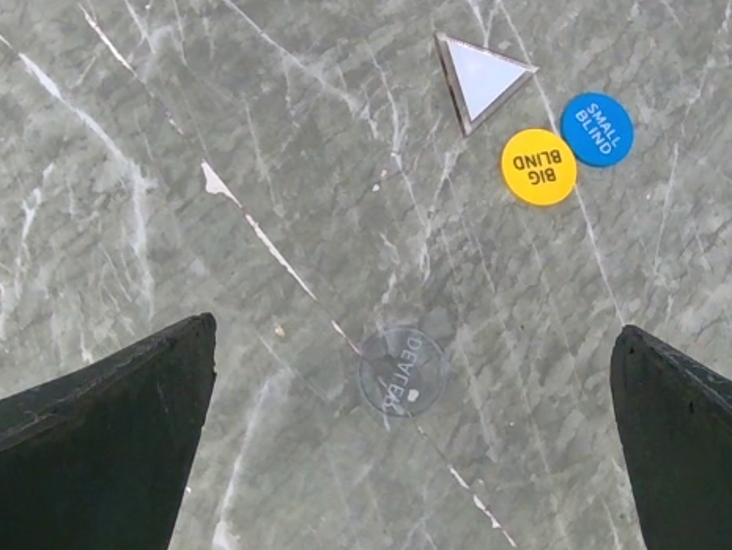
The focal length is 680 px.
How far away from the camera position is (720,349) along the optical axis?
0.415 m

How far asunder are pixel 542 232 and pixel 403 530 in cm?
19.1

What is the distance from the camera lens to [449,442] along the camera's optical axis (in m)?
0.381

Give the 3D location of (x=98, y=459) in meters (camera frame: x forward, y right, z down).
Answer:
(0.102, -0.038, 0.026)

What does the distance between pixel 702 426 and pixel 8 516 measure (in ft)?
0.298

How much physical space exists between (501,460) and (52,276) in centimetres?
26.1

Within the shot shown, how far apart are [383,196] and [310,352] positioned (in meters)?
0.100

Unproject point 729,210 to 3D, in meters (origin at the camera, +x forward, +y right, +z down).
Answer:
(0.434, 0.246, -0.044)

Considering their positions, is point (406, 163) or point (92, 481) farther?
point (406, 163)

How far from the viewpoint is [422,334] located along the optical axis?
39.0 cm

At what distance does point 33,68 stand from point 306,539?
0.964 ft

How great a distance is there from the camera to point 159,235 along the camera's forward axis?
0.381 meters

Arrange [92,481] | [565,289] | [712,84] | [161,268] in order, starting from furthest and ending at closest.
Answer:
[712,84] → [565,289] → [161,268] → [92,481]

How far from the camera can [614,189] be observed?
16.71 inches

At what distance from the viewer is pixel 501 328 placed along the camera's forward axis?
0.397 meters

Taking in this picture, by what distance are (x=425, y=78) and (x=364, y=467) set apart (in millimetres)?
235

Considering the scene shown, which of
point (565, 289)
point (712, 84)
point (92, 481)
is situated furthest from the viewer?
point (712, 84)

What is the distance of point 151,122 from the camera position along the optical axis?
0.392 meters

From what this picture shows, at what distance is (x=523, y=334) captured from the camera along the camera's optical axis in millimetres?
399

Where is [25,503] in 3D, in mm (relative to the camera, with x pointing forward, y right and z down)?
(86, -40, 27)

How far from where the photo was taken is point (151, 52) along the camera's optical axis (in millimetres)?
399

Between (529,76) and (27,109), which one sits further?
(529,76)

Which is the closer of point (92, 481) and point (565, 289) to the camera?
point (92, 481)
